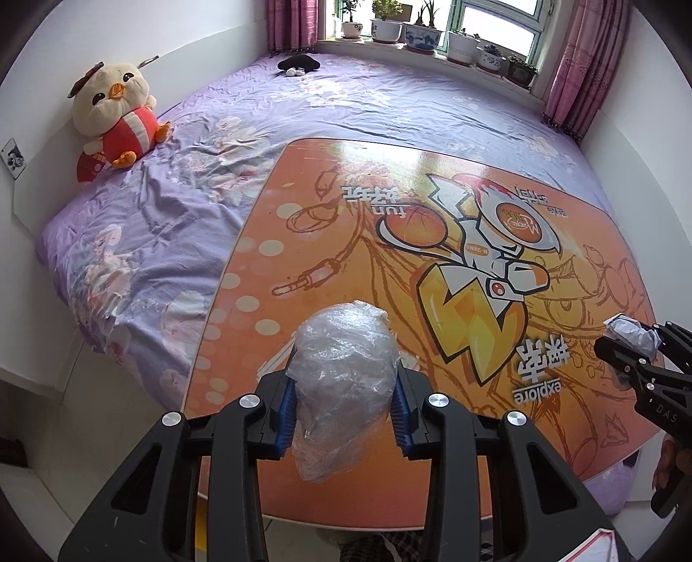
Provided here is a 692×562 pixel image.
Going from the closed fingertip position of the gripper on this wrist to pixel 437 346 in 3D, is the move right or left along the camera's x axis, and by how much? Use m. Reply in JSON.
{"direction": "right", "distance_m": 0.064}

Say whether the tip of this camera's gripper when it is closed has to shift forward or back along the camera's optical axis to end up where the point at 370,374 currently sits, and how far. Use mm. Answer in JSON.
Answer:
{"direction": "back", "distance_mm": 45}

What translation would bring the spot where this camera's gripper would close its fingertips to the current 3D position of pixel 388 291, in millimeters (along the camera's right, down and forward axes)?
(32, -30, 63)

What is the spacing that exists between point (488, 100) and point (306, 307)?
161.6 centimetres

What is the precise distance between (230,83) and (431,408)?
5.295ft

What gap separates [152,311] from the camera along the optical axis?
41.9 centimetres

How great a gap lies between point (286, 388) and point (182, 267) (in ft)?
1.652

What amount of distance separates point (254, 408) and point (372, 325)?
53mm

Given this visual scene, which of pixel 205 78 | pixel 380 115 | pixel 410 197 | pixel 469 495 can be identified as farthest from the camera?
pixel 205 78

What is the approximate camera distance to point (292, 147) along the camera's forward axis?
298 mm

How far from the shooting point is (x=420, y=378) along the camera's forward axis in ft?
0.294

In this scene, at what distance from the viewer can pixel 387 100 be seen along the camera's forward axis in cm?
94.2

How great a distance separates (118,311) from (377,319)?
580 millimetres

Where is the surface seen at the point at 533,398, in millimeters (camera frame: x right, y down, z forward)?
(142, 86, 150)

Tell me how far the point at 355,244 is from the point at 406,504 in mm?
195

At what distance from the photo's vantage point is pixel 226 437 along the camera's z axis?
0.058m

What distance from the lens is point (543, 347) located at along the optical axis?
0.560 feet

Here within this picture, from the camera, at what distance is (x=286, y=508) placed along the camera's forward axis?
0.375 feet

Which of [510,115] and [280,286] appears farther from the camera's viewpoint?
[510,115]

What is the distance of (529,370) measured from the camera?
161 millimetres

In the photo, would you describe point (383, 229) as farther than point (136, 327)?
No

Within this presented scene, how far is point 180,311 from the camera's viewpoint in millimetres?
425

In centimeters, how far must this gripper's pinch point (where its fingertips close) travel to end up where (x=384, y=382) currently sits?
4.7

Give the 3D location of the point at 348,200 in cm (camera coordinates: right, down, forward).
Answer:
(0.4, -8.0, 24.4)

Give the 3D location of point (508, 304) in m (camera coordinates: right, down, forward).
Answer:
(0.136, 0.017, 0.191)

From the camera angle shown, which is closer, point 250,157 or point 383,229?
point 383,229

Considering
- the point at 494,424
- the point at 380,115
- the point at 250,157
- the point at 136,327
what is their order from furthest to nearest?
the point at 380,115
the point at 250,157
the point at 136,327
the point at 494,424
